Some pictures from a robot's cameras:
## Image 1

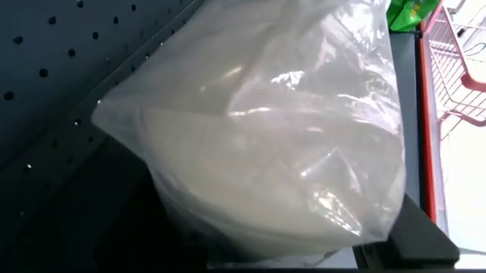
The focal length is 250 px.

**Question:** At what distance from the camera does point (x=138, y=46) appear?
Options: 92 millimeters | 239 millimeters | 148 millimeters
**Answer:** 239 millimeters

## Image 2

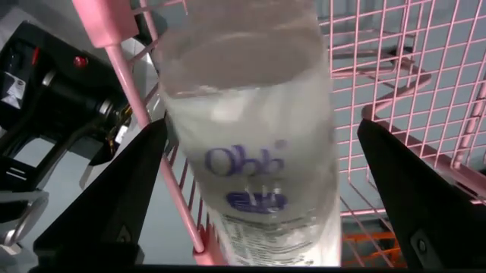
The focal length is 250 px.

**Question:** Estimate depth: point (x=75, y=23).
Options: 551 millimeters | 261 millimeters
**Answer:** 551 millimeters

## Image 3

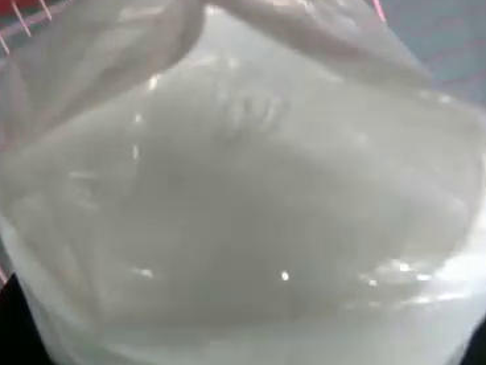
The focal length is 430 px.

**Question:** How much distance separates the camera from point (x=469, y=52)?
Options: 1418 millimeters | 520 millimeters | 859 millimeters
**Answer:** 1418 millimeters

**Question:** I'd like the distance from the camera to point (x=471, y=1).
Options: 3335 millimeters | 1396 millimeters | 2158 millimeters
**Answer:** 1396 millimeters

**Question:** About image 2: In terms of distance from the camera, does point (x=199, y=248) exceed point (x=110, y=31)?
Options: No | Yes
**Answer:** Yes

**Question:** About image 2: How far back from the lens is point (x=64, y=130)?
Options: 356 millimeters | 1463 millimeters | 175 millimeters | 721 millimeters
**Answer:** 721 millimeters

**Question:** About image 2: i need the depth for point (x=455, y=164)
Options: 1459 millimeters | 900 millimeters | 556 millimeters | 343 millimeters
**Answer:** 343 millimeters

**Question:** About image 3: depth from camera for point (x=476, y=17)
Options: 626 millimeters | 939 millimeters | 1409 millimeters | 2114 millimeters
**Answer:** 1409 millimeters

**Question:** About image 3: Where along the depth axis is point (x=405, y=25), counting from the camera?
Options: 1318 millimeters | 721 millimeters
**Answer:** 1318 millimeters

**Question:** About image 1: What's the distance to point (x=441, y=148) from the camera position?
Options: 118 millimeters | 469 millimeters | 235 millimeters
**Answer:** 235 millimeters

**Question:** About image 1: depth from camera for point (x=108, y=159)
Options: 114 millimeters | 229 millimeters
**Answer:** 229 millimeters

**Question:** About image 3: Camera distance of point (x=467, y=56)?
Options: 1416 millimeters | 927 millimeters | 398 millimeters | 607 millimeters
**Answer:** 1416 millimeters

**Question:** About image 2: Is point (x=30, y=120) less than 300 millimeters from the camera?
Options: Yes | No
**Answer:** No

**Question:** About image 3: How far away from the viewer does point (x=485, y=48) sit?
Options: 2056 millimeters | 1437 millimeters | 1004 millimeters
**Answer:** 1437 millimeters

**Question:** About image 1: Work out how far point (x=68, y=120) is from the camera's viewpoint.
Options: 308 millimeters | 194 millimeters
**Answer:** 194 millimeters

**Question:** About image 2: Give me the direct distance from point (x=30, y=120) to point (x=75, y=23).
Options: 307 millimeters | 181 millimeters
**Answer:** 307 millimeters

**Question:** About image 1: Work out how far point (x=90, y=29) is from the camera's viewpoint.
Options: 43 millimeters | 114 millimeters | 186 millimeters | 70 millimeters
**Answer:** 186 millimeters

